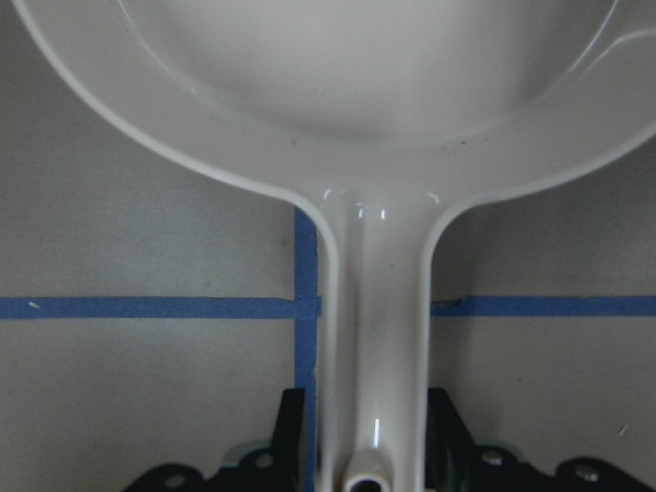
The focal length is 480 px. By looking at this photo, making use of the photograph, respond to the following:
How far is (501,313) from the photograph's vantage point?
21.3 centimetres

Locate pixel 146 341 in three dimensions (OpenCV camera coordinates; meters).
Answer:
(-0.081, 0.042, 0.211)

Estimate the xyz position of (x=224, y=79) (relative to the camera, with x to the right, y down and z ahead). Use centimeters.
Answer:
(-4.0, -6.5, 18.5)

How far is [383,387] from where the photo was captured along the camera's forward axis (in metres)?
0.147

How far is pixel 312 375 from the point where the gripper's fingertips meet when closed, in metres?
0.061

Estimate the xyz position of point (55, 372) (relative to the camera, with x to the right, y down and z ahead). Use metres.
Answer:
(-0.123, 0.056, 0.214)

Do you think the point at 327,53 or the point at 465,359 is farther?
the point at 465,359

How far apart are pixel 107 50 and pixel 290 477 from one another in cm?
14.8

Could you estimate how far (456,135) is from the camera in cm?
19.3

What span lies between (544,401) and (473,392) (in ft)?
0.116

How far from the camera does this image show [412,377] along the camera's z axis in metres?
0.145

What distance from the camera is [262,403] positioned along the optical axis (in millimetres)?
222

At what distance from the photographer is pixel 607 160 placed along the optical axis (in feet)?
0.454

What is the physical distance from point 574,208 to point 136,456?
229 mm

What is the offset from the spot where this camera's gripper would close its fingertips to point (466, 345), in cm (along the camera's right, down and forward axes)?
(5.0, -1.3, 5.6)

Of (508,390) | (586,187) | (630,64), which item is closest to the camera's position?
(630,64)

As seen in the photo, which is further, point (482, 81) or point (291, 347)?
point (291, 347)

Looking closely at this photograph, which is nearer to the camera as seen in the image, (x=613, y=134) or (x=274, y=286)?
(x=613, y=134)

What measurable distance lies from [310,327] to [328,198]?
77 millimetres

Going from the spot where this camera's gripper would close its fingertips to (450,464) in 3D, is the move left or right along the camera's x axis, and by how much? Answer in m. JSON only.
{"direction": "right", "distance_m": 0.019}

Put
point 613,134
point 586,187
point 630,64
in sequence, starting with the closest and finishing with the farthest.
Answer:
point 613,134 → point 630,64 → point 586,187

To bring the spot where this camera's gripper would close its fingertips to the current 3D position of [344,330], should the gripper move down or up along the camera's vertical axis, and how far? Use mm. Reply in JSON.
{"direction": "up", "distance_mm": 32}

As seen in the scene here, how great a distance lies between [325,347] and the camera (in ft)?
0.477

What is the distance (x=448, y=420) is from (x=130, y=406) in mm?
154

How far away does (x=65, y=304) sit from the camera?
0.206 m

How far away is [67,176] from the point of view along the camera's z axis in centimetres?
19.1

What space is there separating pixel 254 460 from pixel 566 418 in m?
0.179
